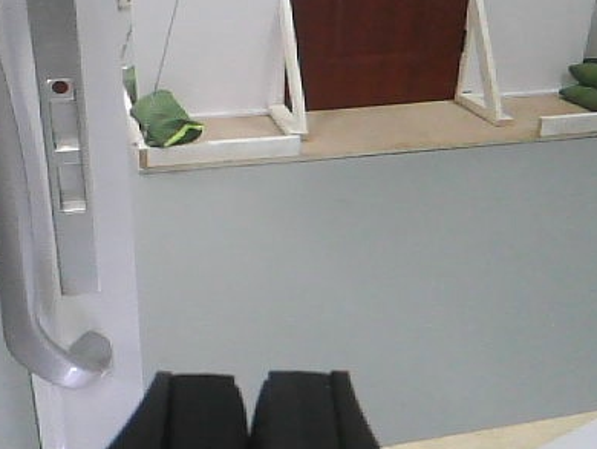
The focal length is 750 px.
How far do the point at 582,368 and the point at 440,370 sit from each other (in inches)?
12.91

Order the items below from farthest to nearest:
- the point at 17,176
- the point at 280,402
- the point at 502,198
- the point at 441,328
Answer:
the point at 502,198, the point at 441,328, the point at 17,176, the point at 280,402

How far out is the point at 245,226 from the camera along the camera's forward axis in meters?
2.393

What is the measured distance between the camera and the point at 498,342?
1.883 metres

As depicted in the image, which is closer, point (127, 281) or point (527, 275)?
point (127, 281)

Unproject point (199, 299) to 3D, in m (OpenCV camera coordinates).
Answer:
(-0.262, 0.200, 2.002)

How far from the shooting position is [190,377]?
11.6 cm

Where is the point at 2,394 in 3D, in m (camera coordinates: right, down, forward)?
(-0.211, 0.122, 0.532)

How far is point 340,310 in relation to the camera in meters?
1.985

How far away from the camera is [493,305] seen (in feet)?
6.678

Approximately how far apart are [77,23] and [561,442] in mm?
938

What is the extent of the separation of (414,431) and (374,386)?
15.7cm

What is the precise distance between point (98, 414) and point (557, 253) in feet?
6.479

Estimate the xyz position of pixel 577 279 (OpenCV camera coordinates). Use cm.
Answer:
(77.3, 15.4, 216.0)

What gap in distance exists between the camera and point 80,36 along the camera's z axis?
43.3cm

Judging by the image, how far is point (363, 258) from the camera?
2.235m

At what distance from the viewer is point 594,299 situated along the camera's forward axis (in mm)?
2068

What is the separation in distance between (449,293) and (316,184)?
30.76 inches

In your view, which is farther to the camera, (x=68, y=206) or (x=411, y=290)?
(x=411, y=290)

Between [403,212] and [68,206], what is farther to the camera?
[403,212]

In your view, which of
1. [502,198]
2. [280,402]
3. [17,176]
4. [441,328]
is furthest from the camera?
[502,198]

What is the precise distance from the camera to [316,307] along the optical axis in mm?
1995

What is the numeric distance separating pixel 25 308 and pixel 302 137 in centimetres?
263.6
